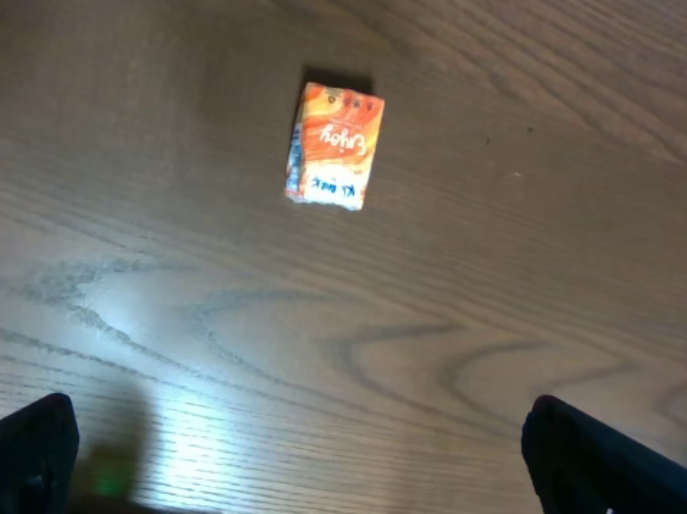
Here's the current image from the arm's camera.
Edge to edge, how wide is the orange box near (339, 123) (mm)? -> It measures about 53 mm.
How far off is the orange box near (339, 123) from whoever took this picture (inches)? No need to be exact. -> Close to 12 in.
